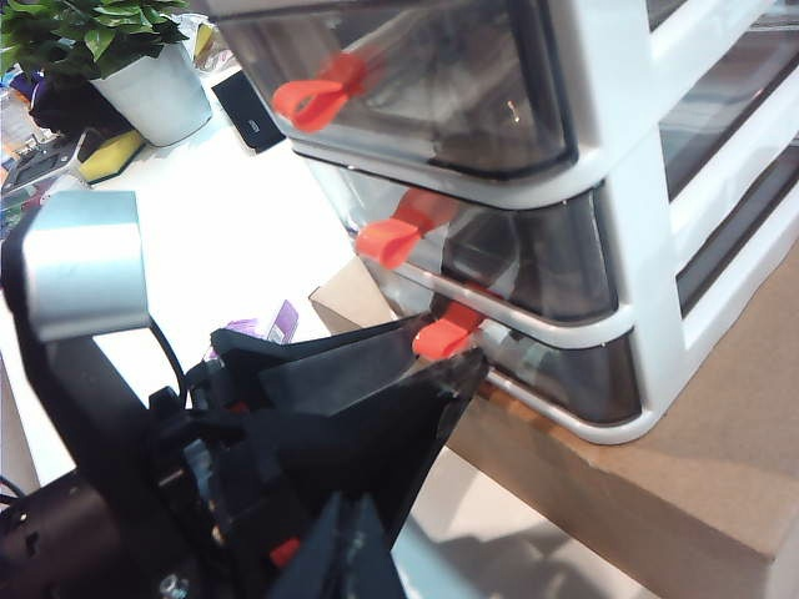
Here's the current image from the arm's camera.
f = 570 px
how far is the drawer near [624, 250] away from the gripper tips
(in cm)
8.7
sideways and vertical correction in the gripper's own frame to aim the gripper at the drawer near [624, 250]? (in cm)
5.9 right and 2.1 up
